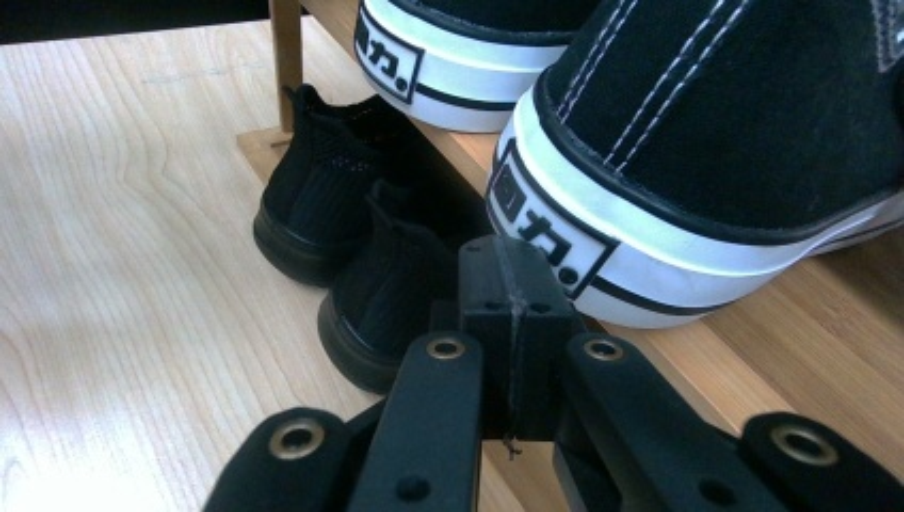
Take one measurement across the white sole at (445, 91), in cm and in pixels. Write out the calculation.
Physical size ≈ 2.7 cm
Opposite edges: (437, 124), (460, 35)
Size in the image = sqrt((460 - 437)^2 + (124 - 35)^2) = 92 px
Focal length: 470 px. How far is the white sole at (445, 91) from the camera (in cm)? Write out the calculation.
Distance = focal length * physical size / size in the image = 470 * 2.7 / 92 = 13.8 cm
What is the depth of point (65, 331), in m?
0.266
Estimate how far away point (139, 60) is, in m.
0.424
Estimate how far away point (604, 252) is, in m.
0.115
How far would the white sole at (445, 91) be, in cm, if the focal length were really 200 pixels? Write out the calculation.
Distance = focal length * physical size / size in the image = 200 * 2.7 / 92 = 5.9 cm
